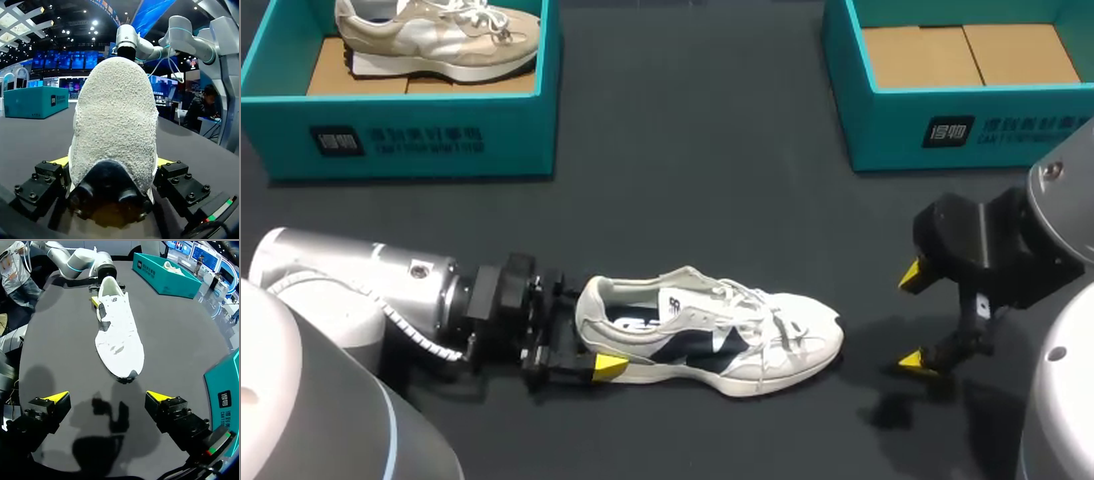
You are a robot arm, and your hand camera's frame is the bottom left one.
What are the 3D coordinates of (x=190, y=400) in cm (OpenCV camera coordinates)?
(21.7, 12.3, 24.8)

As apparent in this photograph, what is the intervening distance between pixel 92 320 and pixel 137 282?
36.1cm

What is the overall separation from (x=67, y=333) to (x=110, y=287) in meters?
0.196

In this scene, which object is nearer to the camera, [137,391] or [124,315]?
[124,315]

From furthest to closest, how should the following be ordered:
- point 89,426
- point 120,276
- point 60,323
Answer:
1. point 120,276
2. point 60,323
3. point 89,426

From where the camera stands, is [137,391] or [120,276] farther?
[120,276]

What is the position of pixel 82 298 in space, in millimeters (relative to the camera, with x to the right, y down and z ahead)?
(-148, -255, 364)

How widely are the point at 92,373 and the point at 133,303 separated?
0.303 meters

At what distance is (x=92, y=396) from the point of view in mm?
238

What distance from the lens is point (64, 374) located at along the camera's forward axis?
24.9 cm

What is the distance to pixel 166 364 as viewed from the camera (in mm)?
285

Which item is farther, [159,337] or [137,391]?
[159,337]

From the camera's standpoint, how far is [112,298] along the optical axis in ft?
0.785

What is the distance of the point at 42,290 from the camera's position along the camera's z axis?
1.310ft

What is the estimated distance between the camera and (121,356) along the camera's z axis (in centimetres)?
21.7

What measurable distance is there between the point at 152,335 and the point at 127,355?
0.153m

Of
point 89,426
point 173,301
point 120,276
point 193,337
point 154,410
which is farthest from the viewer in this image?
point 120,276

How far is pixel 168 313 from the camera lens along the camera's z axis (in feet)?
1.214

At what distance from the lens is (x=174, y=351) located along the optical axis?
30.4cm

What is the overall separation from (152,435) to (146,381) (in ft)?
0.485

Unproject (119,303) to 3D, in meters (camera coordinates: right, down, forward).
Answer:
(0.002, -0.143, 0.236)

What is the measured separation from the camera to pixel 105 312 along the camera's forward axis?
23.0 cm

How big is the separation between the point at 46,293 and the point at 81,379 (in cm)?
52.9
